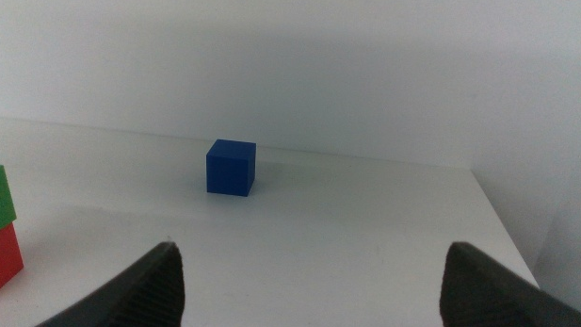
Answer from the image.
A string stretched from the point at column 60, row 8 to the point at column 73, row 188 would measure 281 millimetres.
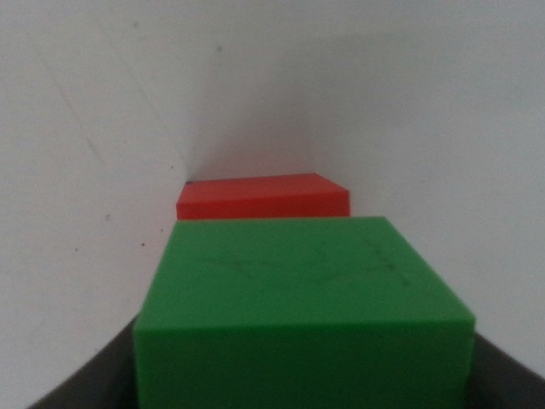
A string stretched from the point at column 299, row 365 to the point at column 421, row 134 would measure 131 millimetres.
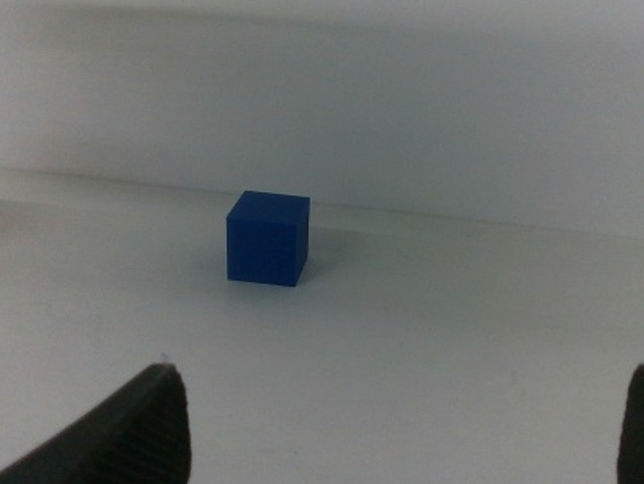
A string stretched from the point at column 151, row 314 to the point at column 178, row 402 would measure 377 millimetres.
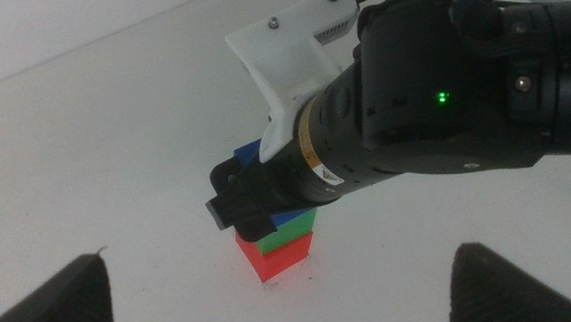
A string stretched from the point at column 431, row 78 to the point at column 359, row 233 would measure 362 millimetres.
